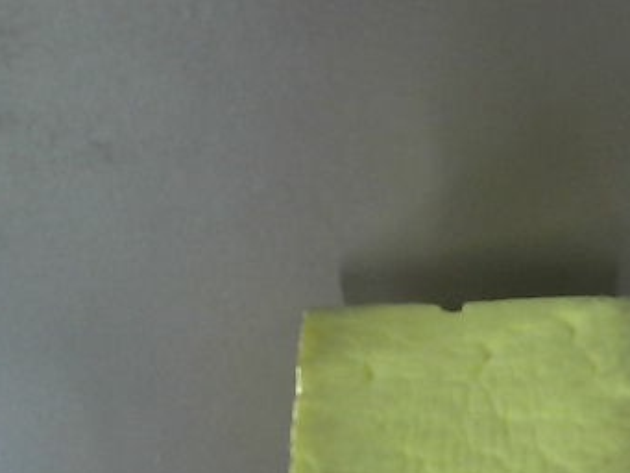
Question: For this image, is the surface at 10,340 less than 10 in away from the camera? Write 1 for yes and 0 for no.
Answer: 1

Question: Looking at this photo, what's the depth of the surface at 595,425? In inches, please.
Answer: 4.6 in

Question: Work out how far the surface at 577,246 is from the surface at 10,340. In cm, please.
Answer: 11.6 cm

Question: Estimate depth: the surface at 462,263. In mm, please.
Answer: 158 mm

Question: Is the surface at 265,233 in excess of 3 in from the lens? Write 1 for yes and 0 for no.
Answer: 1

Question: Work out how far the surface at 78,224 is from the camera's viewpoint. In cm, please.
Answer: 16.5 cm

